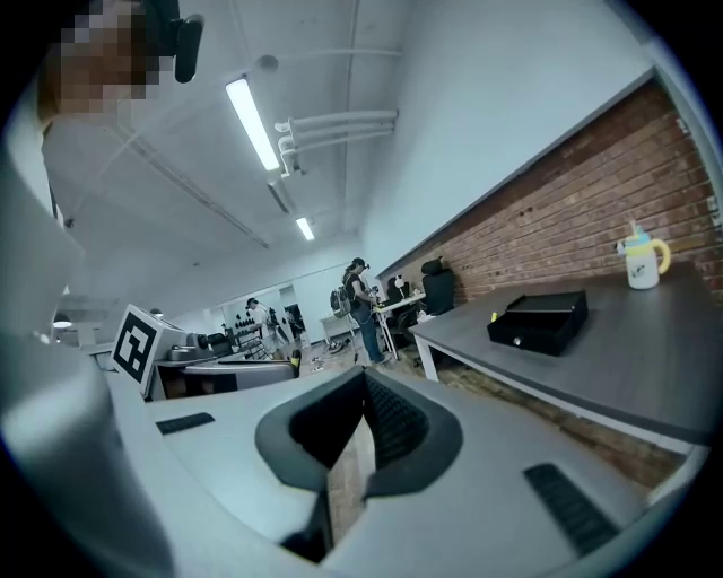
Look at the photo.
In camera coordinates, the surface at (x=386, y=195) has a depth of 2.422 m.
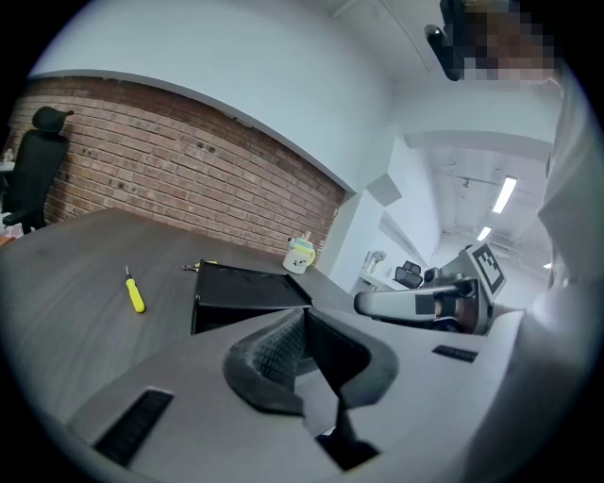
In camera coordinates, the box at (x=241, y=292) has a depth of 0.250 m.
